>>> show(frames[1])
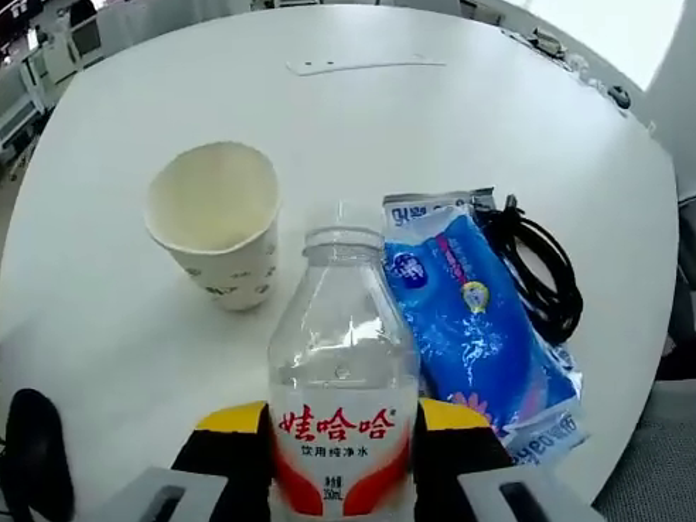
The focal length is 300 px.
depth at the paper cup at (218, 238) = 0.18 m
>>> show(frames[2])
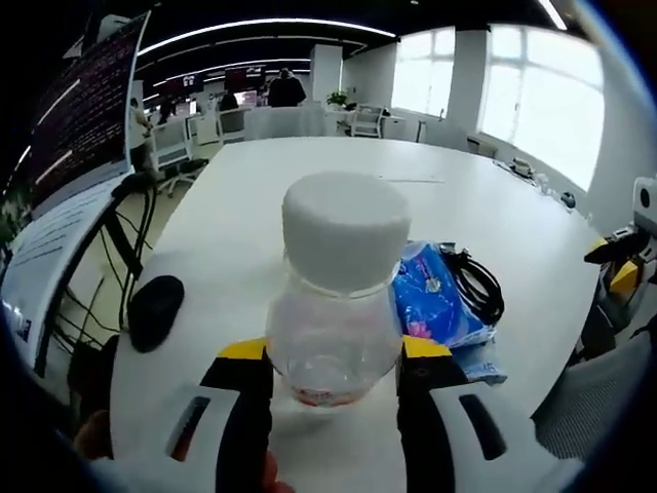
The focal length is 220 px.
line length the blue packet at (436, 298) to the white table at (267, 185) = 0.42 m
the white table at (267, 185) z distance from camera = 0.47 m
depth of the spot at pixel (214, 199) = 0.41 m
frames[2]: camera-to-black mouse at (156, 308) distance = 0.17 m
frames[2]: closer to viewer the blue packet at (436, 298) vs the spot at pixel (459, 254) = The blue packet at (436, 298)
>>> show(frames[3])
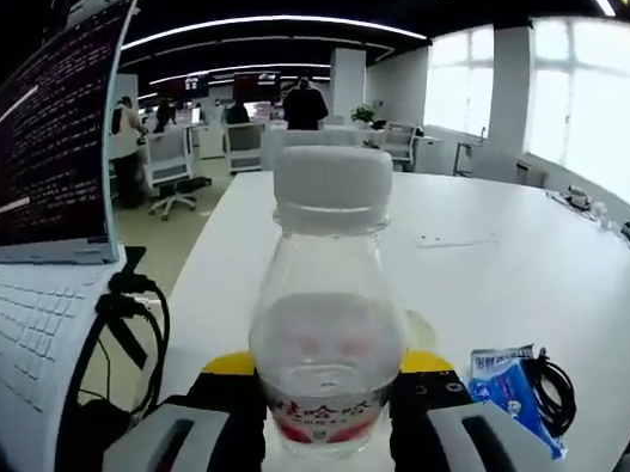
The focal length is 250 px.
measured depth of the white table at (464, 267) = 0.41 m
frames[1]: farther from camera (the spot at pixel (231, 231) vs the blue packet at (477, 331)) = The spot at pixel (231, 231)
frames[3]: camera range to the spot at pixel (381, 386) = 0.07 m
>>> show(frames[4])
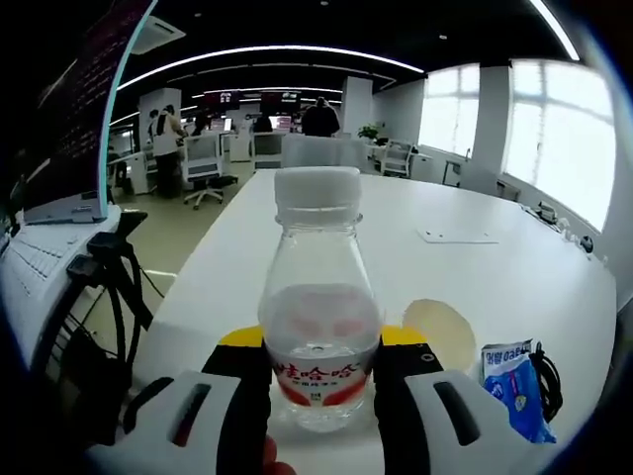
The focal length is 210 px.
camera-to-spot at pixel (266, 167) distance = 2.14 m
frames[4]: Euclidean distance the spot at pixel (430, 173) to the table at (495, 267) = 3.28 m
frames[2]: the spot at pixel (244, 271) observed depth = 0.26 m
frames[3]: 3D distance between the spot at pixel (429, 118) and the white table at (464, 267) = 4.43 m
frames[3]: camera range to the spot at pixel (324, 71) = 5.23 m
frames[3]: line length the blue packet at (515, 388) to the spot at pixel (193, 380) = 0.34 m
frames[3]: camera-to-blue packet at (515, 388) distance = 0.15 m
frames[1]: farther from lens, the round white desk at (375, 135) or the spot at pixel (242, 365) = The round white desk at (375, 135)
